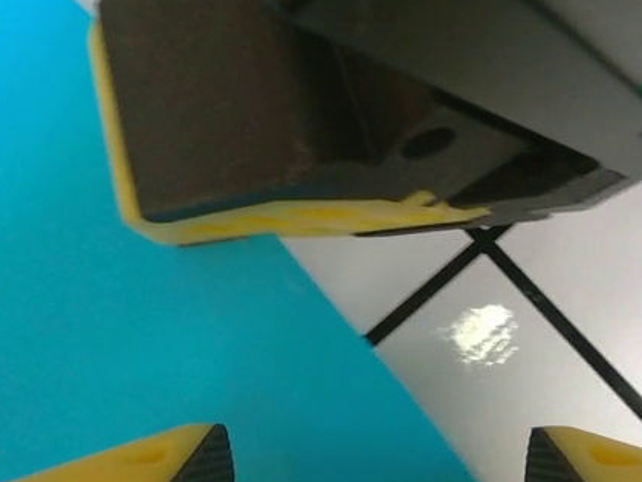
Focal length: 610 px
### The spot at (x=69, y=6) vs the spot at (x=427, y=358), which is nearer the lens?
spot at (x=427, y=358)

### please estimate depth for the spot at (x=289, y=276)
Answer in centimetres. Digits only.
14.7

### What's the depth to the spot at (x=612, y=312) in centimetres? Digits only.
13.6

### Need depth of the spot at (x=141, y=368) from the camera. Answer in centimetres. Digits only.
14.7

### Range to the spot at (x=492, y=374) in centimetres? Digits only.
13.7

